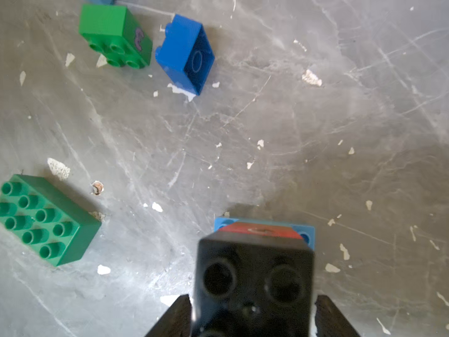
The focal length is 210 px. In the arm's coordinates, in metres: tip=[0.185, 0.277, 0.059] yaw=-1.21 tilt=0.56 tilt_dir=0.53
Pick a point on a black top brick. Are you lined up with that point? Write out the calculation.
Black top brick: pixel (252, 305)
Spot straight below the gripper: (250, 307)
Error right in the image: about 0.003 m
Error up in the image: about 0.010 m
Image right, in the arm's axes = (cos(yaw), sin(yaw)) = (cos(-1.21), sin(-1.21)) = (0.353, -0.936)
Image up, in the arm's axes = (-sin(yaw), cos(yaw)) = (0.936, 0.353)
Move = error right * image right + error up * image up = 0.003 * (0.353, -0.936) + 0.010 * (0.936, 0.353) = (0.010, 0.001) m
Target = tip + move = (0.185, 0.277) + (0.010, 0.001) = (0.195, 0.278) m
Distance to move = sqrt(0.010^2 + 0.001^2) = 0.010 m
Lined up (within 0.02 m)? 0.010 < 0.02, so yes
